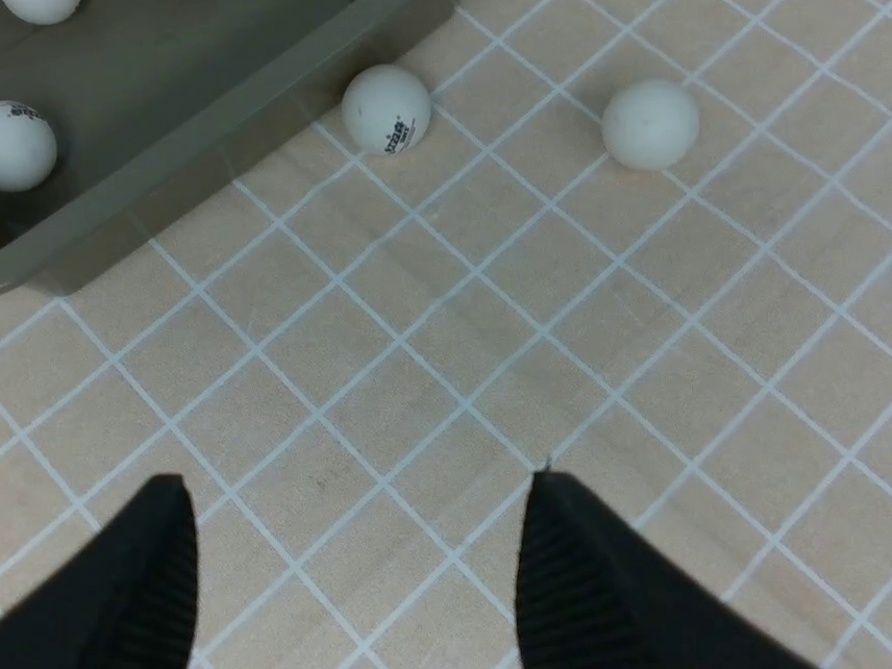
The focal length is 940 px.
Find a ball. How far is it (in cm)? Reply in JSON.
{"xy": [648, 125], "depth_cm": 39.9}
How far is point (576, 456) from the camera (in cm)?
38.2
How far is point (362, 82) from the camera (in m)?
0.413
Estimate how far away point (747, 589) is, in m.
0.360
